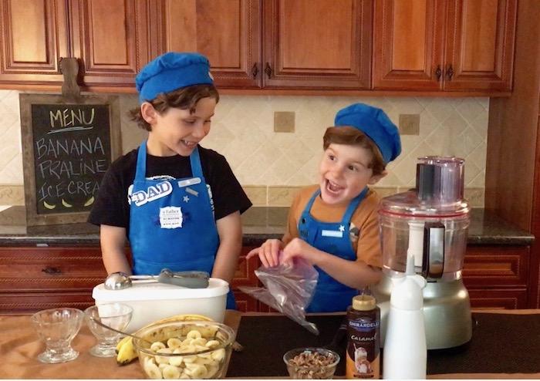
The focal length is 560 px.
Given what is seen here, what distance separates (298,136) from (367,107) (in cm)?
125

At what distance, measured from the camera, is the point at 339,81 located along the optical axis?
7.58 ft

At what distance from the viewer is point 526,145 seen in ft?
7.40

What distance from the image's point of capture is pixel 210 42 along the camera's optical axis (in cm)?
226

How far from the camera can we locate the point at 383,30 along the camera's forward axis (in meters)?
2.28

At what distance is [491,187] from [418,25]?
33.5 inches

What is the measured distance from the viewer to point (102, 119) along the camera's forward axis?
2.33m

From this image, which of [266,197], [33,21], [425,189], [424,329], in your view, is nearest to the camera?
[424,329]

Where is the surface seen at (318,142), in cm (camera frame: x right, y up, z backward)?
(23, 23, -263)

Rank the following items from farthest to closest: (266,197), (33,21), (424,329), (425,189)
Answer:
(266,197) → (33,21) → (425,189) → (424,329)

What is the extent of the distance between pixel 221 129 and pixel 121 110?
0.47 meters

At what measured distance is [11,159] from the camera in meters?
2.59

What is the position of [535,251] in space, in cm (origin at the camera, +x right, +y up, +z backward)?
(105, -24, -222)

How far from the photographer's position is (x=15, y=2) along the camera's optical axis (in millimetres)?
2211

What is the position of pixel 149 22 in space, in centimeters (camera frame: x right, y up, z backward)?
(-49, 67, -225)

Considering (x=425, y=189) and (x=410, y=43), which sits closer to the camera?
(x=425, y=189)

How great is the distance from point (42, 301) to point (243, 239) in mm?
812

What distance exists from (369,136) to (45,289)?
146cm

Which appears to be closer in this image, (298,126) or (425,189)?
(425,189)

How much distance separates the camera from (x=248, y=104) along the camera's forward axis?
2596mm

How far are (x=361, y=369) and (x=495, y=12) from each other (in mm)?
1890

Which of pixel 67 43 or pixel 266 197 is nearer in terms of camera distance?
pixel 67 43

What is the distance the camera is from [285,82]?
2305 millimetres
